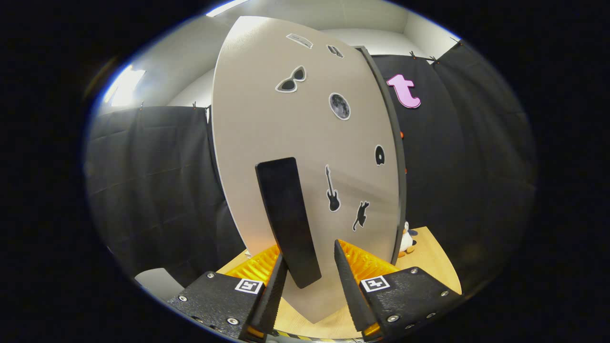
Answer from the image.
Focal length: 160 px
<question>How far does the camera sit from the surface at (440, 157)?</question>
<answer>~658 millimeters</answer>
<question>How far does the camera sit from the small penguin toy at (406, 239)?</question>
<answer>~534 millimeters</answer>
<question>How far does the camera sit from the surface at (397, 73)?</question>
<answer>~619 millimeters</answer>
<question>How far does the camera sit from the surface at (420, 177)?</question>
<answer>~729 millimeters</answer>
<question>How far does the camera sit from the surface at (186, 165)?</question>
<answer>~855 millimeters</answer>
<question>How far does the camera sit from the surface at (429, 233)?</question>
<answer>~590 millimeters</answer>
